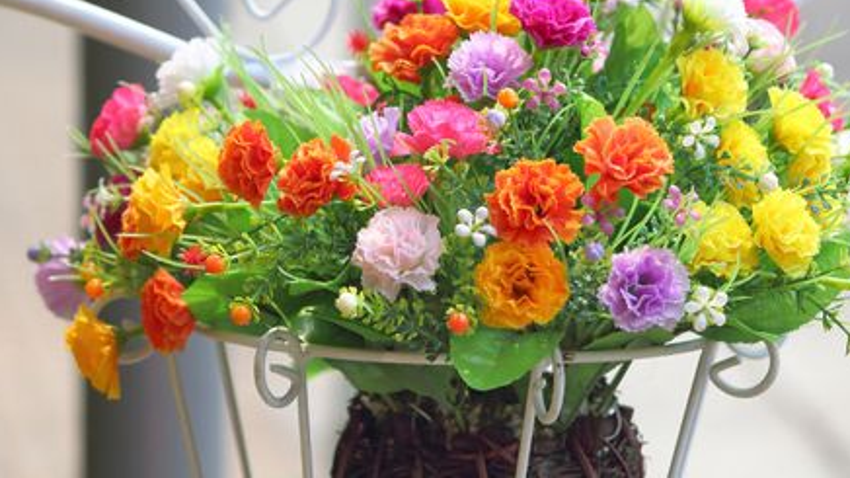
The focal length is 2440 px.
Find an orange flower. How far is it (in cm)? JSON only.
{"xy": [537, 201], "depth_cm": 92.9}
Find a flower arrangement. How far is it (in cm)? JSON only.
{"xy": [500, 172], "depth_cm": 93.9}
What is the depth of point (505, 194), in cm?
93.1
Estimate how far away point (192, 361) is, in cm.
136.4
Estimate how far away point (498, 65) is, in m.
0.961
